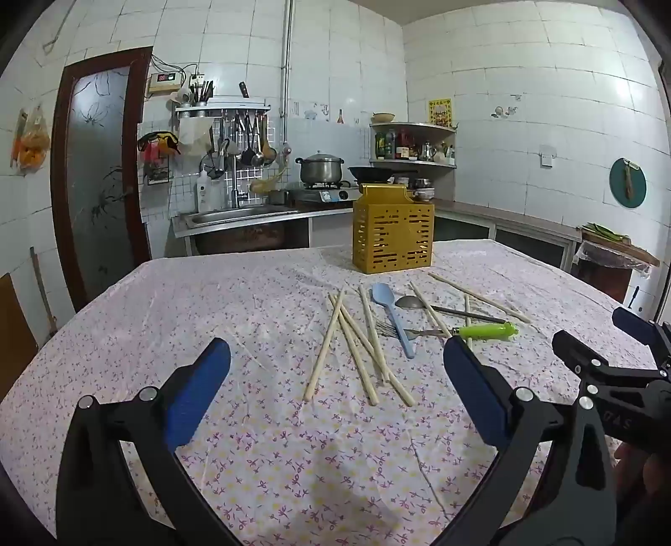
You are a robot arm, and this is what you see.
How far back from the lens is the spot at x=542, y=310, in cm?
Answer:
31.9 centimetres
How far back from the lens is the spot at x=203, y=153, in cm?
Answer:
122.6 centimetres
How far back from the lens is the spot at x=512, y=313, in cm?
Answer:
31.8 centimetres
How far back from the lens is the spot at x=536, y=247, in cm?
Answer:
115.3 centimetres
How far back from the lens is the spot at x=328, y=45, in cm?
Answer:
150.7 centimetres
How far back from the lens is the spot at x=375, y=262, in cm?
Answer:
48.8 centimetres
